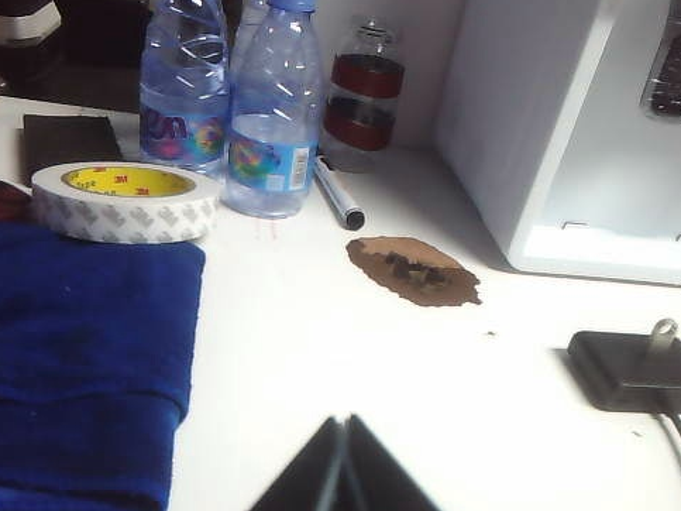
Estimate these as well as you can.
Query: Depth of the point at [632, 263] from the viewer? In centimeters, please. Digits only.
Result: 48.2
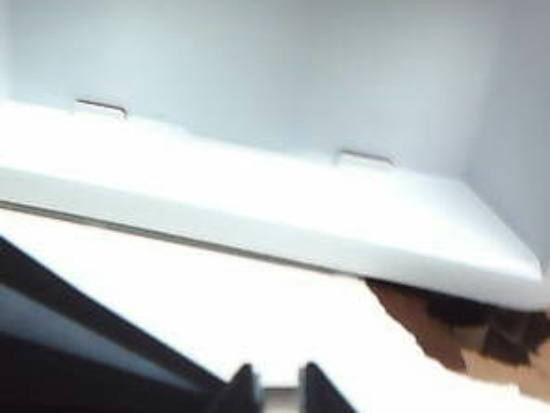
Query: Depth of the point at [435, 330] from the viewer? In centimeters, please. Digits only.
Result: 27.8
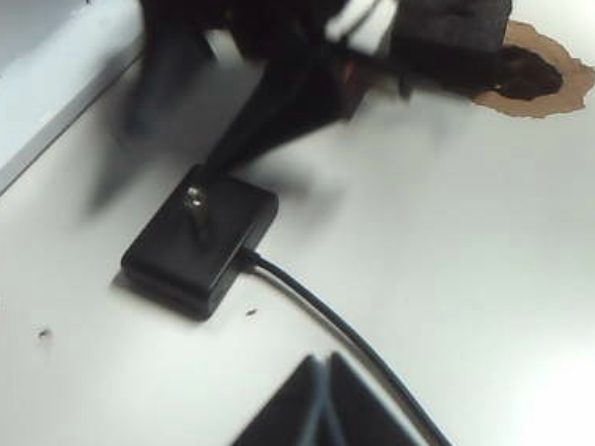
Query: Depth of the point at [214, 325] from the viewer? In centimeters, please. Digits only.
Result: 35.4
